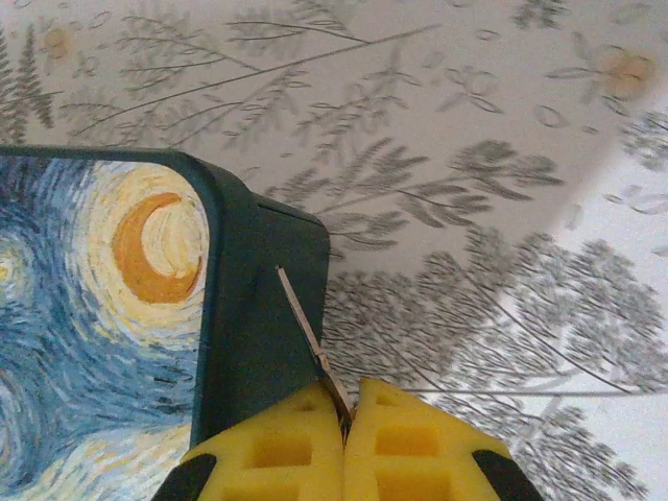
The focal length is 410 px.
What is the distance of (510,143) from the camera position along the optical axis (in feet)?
0.42

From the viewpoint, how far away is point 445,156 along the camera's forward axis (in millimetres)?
133

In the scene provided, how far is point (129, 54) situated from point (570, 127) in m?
0.17

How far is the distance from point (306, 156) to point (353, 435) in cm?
10.2

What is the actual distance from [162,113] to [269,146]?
0.164 ft

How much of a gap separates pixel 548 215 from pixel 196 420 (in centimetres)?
11.2

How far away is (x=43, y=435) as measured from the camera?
77mm

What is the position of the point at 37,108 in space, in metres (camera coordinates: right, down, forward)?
(-0.133, -0.063, 0.179)

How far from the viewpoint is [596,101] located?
0.402 feet

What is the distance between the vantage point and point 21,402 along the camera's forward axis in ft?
0.26

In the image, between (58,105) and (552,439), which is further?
(58,105)

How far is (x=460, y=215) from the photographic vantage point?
5.18 inches

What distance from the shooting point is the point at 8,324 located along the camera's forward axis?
80 millimetres

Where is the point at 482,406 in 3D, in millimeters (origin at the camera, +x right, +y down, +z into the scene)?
(46, 49, 128)

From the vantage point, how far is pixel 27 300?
79 millimetres

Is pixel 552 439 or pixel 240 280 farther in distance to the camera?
pixel 552 439

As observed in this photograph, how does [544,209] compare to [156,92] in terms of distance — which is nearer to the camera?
[544,209]

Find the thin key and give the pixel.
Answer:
(308, 334)
